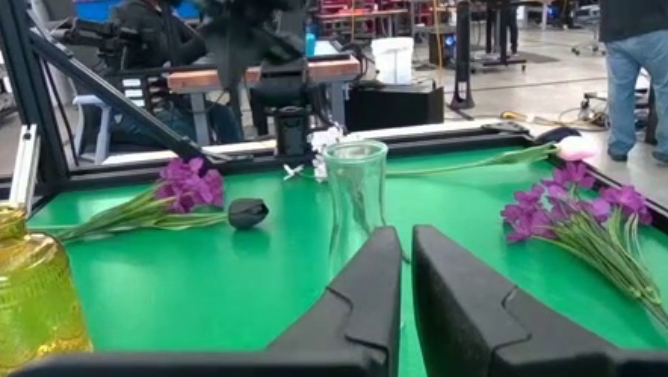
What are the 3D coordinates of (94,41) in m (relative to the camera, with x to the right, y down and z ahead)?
(-1.005, -0.618, 2.057)

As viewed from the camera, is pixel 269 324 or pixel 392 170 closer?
pixel 269 324

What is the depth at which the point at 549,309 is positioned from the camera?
6.7 cm

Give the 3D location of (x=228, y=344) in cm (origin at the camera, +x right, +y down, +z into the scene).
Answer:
(-8.2, 12.1, 38.9)

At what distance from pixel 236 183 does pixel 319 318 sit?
26.32 inches

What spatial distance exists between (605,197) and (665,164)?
10.410 ft

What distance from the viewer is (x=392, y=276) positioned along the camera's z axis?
80 millimetres

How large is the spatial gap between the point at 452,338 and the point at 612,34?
10.280 feet

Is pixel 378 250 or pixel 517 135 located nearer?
pixel 378 250

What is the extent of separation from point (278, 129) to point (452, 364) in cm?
69.2

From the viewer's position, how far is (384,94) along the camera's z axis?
9.177 ft

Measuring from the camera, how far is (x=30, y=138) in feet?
2.277

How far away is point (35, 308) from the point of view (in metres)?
0.322

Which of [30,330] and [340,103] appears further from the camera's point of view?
[340,103]

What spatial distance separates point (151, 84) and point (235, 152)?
4.336 ft

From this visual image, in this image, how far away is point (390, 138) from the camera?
0.847 m

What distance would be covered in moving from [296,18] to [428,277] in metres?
0.539

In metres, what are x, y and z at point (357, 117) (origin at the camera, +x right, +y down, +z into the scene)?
(0.140, -0.421, 2.874)

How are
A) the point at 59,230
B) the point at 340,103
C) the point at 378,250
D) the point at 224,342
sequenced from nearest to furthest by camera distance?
the point at 378,250, the point at 224,342, the point at 59,230, the point at 340,103

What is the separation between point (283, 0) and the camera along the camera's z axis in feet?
1.749

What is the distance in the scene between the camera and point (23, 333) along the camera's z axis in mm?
322

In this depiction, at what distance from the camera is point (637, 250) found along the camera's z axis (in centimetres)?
42.1

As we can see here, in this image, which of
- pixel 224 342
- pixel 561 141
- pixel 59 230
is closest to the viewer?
pixel 224 342
